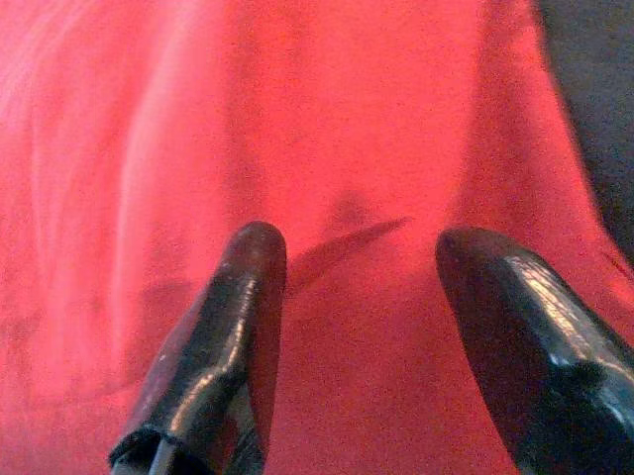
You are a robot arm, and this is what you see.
the spot at pixel <512, 301> or the spot at pixel <110, 257> in front: The spot at pixel <512, 301>
the spot at pixel <481, 377> depth (from camera): 0.078 metres
depth reading for the spot at pixel <267, 300>: 0.071 metres
depth reading for the spot at pixel <118, 61>: 0.156 metres
the spot at pixel <231, 268> z-depth: 0.073 metres
Distance (the spot at pixel <118, 61>, the spot at pixel <231, 268>): 0.129 metres
range to the spot at pixel <563, 226>: 0.105 metres
